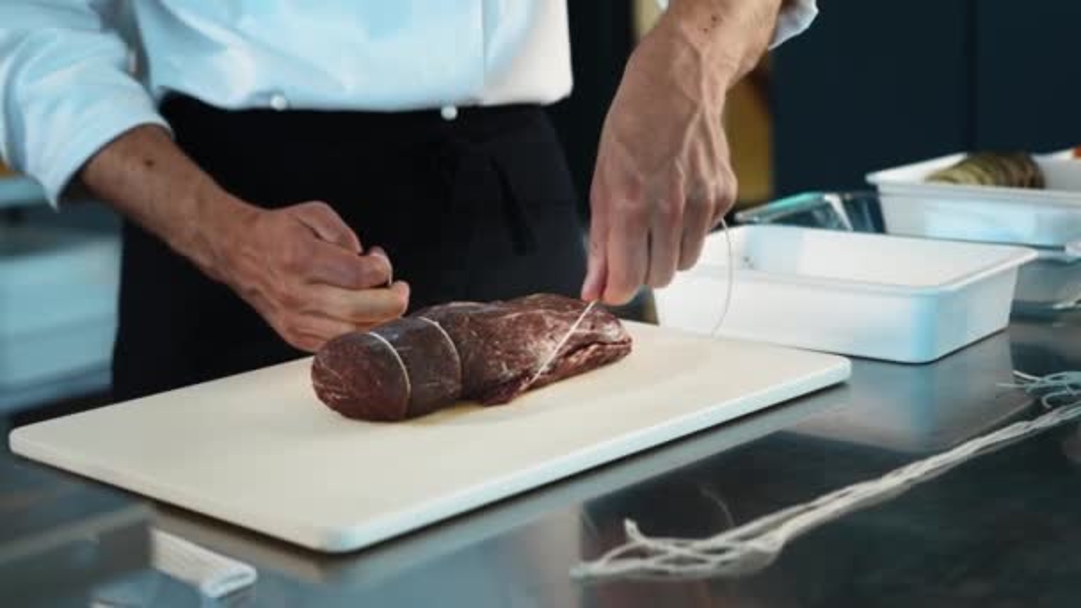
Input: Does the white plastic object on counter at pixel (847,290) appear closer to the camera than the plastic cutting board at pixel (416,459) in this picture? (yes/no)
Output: no
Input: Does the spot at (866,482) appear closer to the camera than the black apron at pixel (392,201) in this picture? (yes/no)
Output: yes
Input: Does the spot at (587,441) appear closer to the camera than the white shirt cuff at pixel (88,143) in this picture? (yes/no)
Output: yes
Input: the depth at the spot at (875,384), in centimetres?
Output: roughly 191 centimetres
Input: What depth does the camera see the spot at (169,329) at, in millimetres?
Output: roughly 2205 millimetres
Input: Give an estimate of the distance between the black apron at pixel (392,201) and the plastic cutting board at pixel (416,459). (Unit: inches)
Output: roughly 21 inches
